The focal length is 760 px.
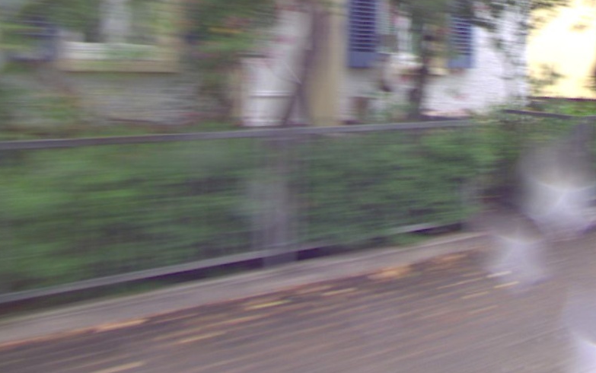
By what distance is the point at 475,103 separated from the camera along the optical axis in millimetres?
11339

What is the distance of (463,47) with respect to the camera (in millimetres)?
11235

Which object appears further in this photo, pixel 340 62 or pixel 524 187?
pixel 340 62

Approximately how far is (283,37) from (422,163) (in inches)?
180

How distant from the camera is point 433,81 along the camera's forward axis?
11.0 m

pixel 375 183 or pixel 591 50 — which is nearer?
pixel 375 183

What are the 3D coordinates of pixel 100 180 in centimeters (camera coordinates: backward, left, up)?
(-437, 108, 5)

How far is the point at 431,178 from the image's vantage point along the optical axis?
228 inches

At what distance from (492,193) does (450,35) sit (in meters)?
2.44

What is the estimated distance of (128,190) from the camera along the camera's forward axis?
4574 mm

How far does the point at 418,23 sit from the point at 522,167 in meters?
2.56

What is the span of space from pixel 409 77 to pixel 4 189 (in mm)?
6661

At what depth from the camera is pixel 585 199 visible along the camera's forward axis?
7041 millimetres

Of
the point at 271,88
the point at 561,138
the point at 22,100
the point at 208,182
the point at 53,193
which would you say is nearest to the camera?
the point at 53,193

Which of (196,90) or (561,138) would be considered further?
(196,90)

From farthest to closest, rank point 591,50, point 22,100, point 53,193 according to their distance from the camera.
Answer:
point 591,50 > point 22,100 > point 53,193

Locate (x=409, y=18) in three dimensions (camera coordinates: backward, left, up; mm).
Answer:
(-9318, -1417, 2035)

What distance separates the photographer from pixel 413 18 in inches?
367

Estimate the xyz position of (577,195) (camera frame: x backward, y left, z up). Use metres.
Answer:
(-7.36, -2.79, -0.10)

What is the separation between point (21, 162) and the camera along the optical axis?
4.51 metres

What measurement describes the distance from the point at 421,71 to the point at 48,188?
19.8 ft

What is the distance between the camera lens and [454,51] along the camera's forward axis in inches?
377

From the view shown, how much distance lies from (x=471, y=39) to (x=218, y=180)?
24.2 ft
